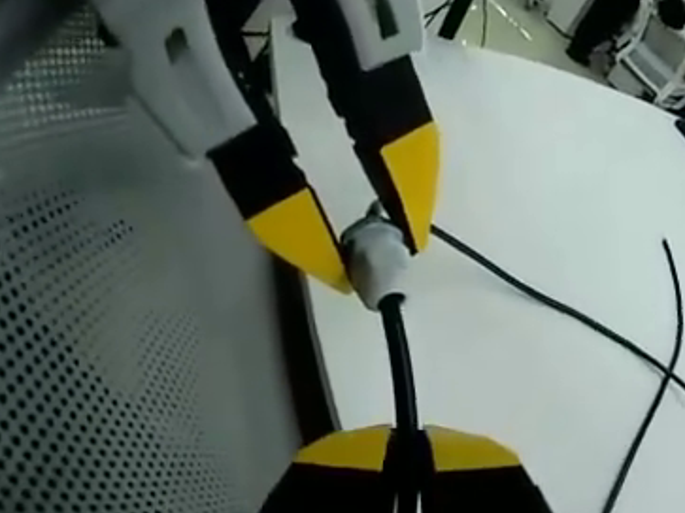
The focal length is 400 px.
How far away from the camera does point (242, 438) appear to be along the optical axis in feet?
0.710

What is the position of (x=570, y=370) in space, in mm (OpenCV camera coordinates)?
(188, 98, 286)

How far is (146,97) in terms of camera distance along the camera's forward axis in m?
0.086

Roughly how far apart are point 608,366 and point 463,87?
39.2cm

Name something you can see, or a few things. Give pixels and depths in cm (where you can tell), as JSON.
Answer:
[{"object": "gland", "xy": [372, 255], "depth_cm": 12.4}, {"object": "black cable", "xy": [399, 351]}]

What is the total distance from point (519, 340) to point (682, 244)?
0.404 metres

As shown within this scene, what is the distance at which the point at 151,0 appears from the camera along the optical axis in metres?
0.074

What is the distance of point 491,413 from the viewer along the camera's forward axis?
0.833 feet

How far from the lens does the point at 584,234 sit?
0.383 meters

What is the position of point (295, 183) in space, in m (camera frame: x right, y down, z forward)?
(-0.013, -0.020, 0.109)

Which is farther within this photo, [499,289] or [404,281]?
[499,289]

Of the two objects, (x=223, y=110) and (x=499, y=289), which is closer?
(x=223, y=110)

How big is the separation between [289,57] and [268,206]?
15.30 inches

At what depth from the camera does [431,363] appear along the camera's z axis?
268mm

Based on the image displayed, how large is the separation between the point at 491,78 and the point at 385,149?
52.2 cm

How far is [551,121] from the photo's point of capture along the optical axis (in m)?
0.507

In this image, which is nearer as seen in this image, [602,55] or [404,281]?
[404,281]

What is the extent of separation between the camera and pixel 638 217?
1.435 feet
